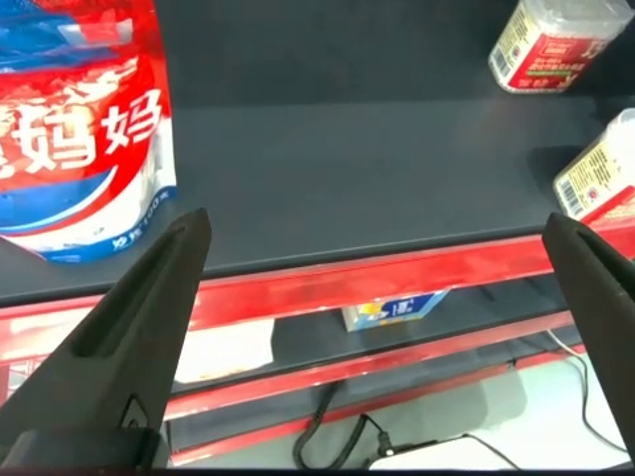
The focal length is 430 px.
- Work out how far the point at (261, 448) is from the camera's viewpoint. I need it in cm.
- 107.1 cm.
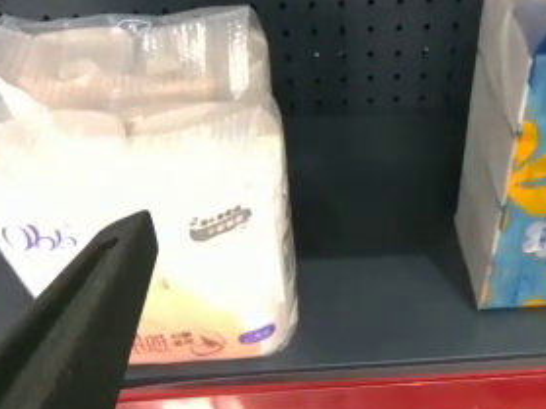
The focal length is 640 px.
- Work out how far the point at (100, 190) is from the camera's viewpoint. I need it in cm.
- 31.4 cm.
